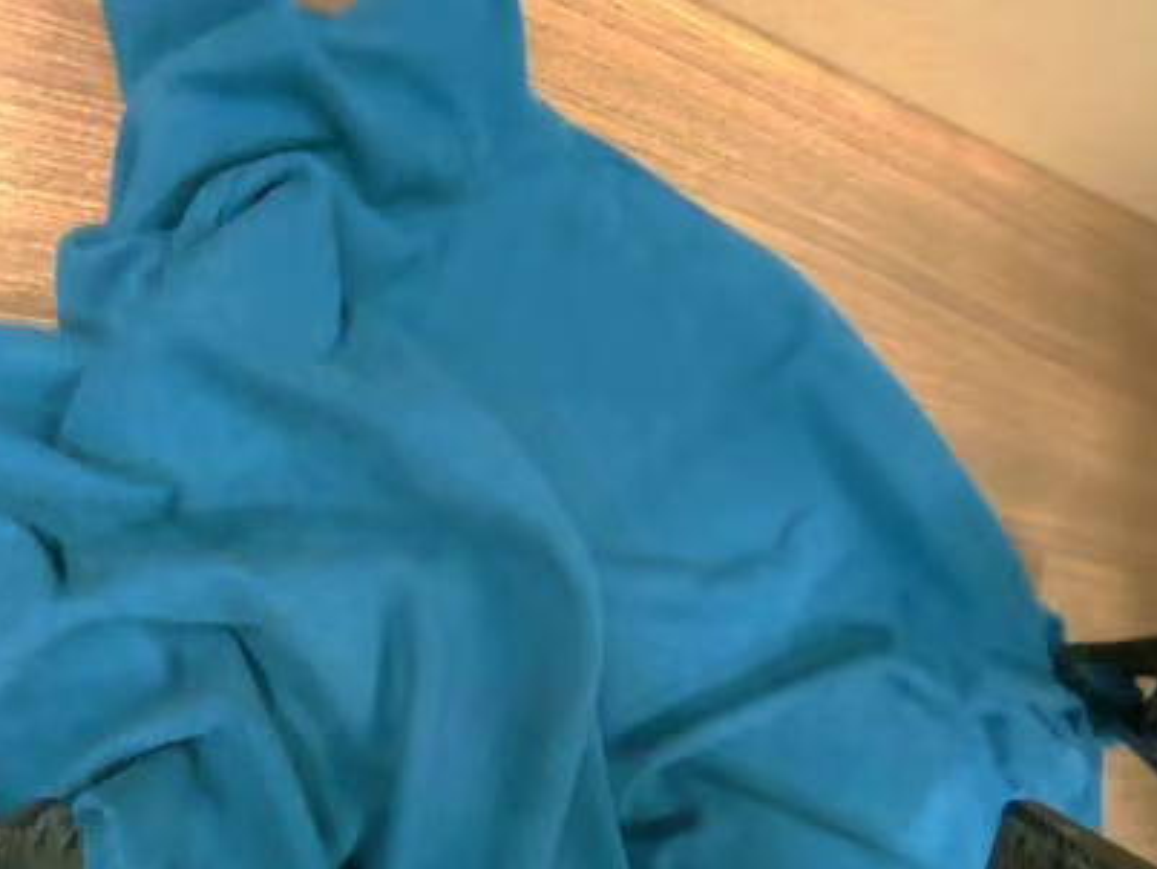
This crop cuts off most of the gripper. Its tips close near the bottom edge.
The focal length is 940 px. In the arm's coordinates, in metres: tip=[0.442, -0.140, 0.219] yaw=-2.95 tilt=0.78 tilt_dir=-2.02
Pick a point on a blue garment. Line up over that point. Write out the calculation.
Blue garment: at (441, 559)
Spot straight below the gripper: (180, 717)
Error right in the image ≈ 0.079 m
Error up in the image ≈ 0.050 m
Image right, in the arm's axes = (cos(yaw), sin(yaw)) = (cos(-2.95), sin(-2.95)) = (-0.982, -0.190)
Image up, in the arm's axes = (-sin(yaw), cos(yaw)) = (0.190, -0.982)
Move = error right × image right + error up × image up = 0.079 × (-0.982, -0.190) + 0.050 × (0.190, -0.982) = (-0.068, -0.064) m
Target = tip + move = (0.442, -0.140) + (-0.068, -0.064) = (0.374, -0.204) m
Length of the move = √((-0.068)² + (-0.064)²) = 0.093 m
Lined up before the move (within 0.02 m)? 0.093 ≥ 0.02, so no
